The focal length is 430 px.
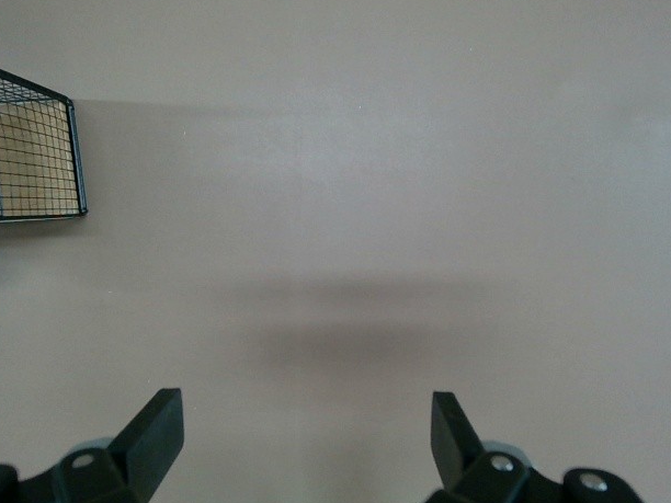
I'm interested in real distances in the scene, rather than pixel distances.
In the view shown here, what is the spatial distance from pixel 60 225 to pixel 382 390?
506 millimetres

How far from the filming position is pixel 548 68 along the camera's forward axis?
0.552 m

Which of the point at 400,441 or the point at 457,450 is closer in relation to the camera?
the point at 457,450

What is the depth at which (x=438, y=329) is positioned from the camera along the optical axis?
596mm

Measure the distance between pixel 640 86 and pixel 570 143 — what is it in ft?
0.381

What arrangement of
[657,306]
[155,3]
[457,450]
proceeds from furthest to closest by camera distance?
1. [657,306]
2. [155,3]
3. [457,450]

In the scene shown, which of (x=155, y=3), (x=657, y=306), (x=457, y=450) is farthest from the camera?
(x=657, y=306)

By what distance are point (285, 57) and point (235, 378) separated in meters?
0.448

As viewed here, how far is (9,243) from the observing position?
0.589 metres

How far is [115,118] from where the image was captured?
1.861 feet

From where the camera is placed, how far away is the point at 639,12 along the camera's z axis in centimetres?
54.2

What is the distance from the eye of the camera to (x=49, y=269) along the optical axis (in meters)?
0.593

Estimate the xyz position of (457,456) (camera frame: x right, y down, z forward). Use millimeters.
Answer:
(33, 56, 115)

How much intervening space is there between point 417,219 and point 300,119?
0.676ft

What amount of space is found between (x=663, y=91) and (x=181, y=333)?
0.734 metres

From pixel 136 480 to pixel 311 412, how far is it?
523mm

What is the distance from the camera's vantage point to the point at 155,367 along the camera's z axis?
60.8 centimetres

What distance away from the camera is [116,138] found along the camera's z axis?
1.872 feet

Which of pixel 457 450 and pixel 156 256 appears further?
pixel 156 256

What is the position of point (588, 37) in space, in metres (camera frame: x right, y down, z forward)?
(0.332, -0.281, 0.547)

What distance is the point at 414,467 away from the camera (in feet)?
2.039

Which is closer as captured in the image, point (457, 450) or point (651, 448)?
point (457, 450)

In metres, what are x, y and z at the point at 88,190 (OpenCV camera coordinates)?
(-0.338, -0.084, 0.579)
